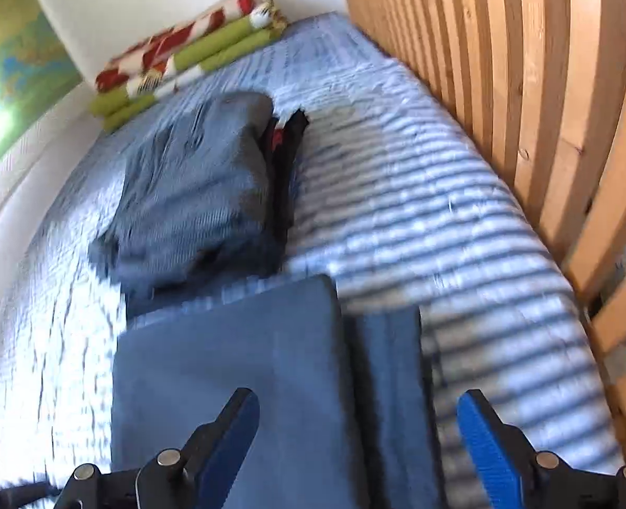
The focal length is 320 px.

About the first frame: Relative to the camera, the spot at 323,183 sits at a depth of 30.3 cm.
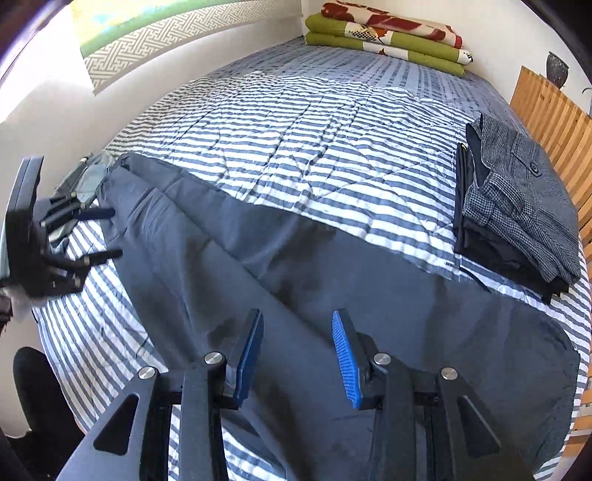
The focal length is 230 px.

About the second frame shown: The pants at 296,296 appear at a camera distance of 18.2 cm.
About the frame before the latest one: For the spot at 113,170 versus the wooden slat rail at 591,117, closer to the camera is the wooden slat rail at 591,117.
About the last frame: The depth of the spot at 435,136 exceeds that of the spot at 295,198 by 4.0 cm.
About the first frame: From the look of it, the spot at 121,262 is 26.9 cm from the camera.
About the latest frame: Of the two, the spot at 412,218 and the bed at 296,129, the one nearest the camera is the spot at 412,218.
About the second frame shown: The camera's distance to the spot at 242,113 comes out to 36.5 cm.
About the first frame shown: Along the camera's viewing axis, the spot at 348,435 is 14.5 cm out.
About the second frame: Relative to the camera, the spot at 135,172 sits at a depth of 29.4 cm.
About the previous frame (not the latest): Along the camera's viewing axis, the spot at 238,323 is 21.0 cm out.
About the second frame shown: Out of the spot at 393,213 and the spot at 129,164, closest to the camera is the spot at 393,213.
